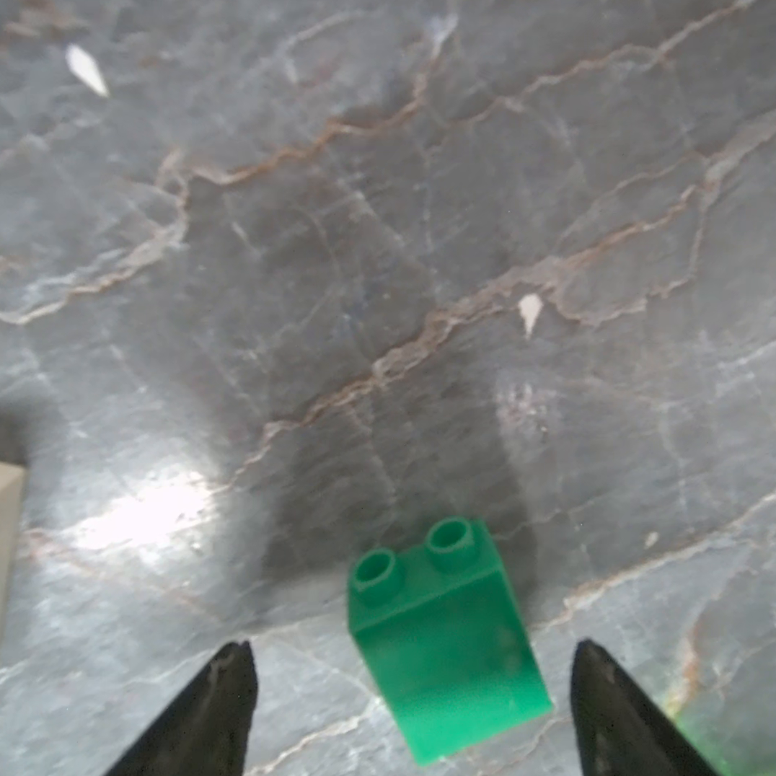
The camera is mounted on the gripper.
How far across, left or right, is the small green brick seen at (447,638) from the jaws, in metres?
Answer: right 0.005 metres
